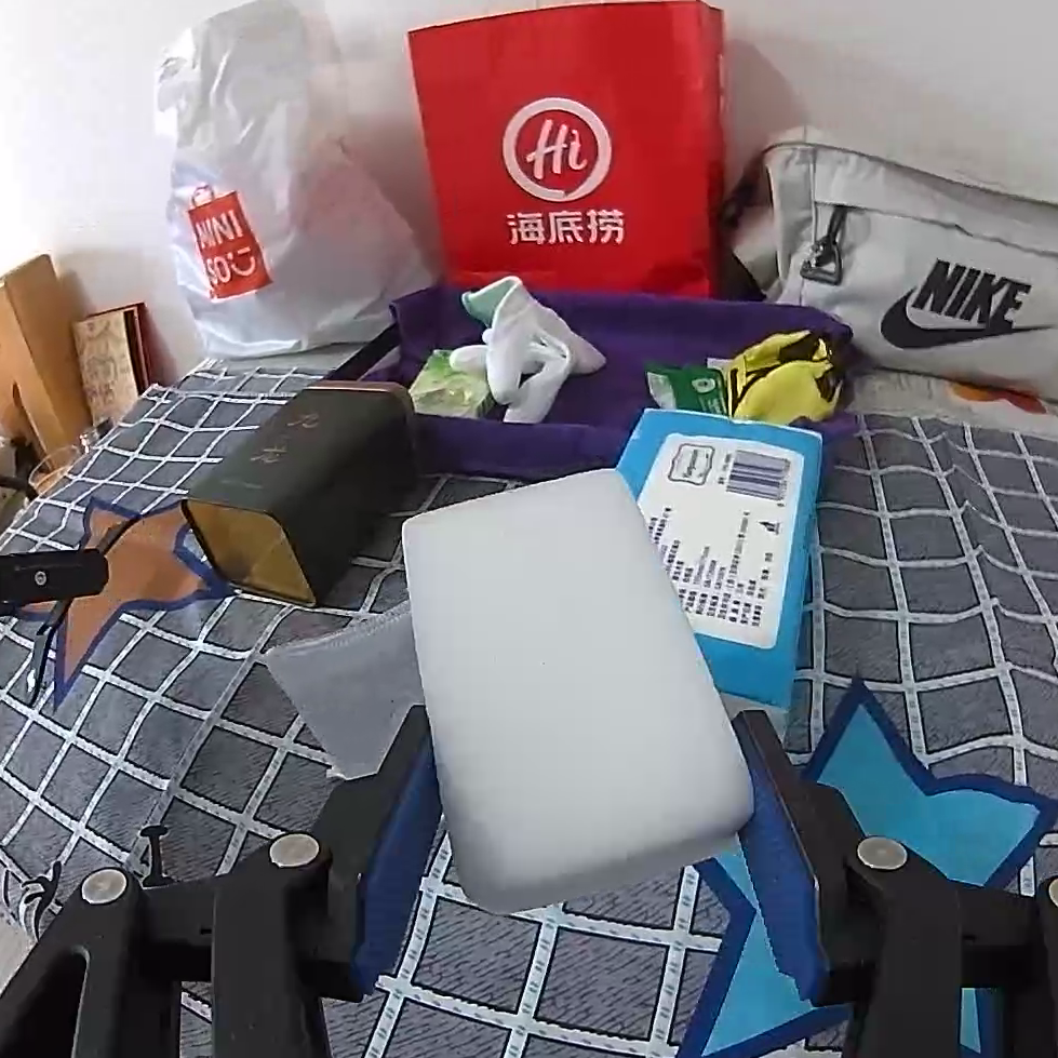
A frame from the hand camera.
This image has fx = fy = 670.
Operator: Given the white foam sponge and the red bag, return the one farther from the camera.
Robot: The red bag, I'd say.
Operator: I need the width of the white foam sponge. Answer in centimetres.
Robot: roughly 4.9 cm
Operator: Tell me the distance from the viewpoint to the blue tissue pack. Answer in centimetres.
Robot: About 27.4 cm from the camera.
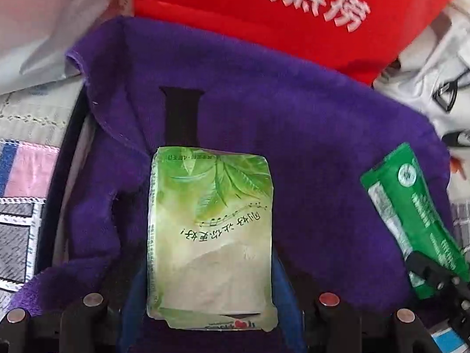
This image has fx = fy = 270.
Operator: I need the width of the light green tissue pack at pixel (210, 204). Answer in centimetres.
Robot: roughly 5.1 cm
Operator: Tell me the distance from the viewpoint to the light green tissue pack at pixel (210, 204). Answer in centimetres.
Robot: About 11.2 cm from the camera.
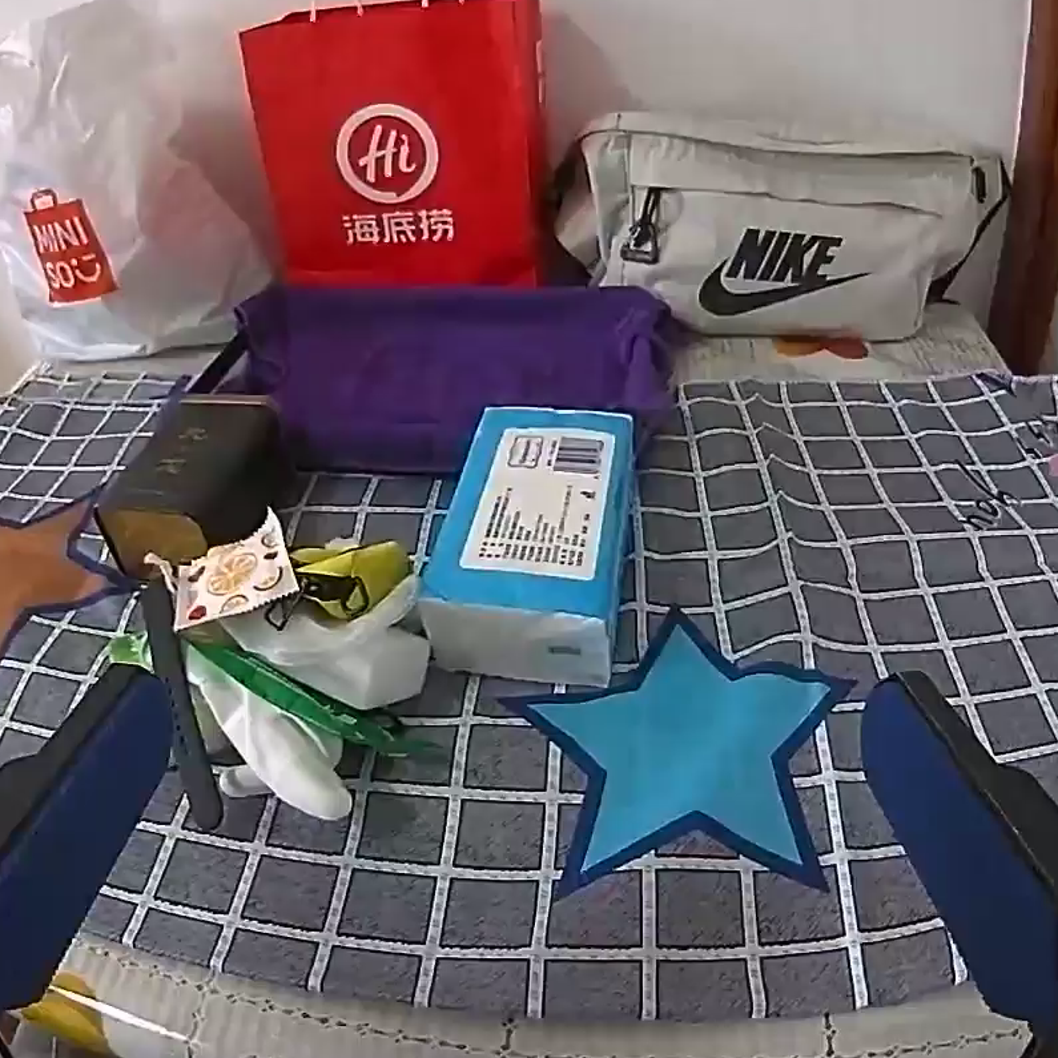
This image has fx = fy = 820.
Operator: Tell me the distance from the viewpoint to the blue box. Answer in centimetres.
Robot: About 37.8 cm from the camera.
